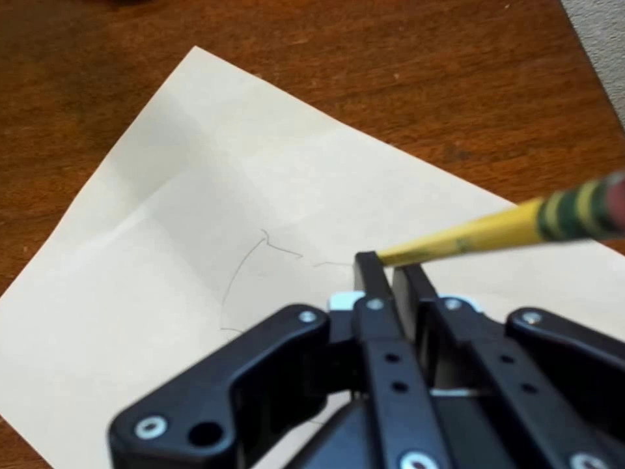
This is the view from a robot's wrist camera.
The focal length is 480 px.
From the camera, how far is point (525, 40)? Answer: Roughly 0.256 m from the viewpoint.
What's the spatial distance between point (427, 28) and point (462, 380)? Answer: Just about 0.222 m.
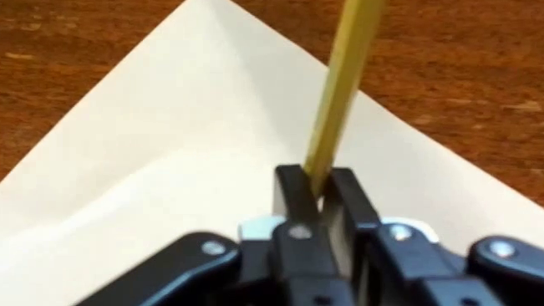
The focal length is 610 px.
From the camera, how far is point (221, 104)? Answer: Roughly 0.251 m from the viewpoint.
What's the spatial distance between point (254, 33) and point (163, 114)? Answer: Just about 0.055 m.
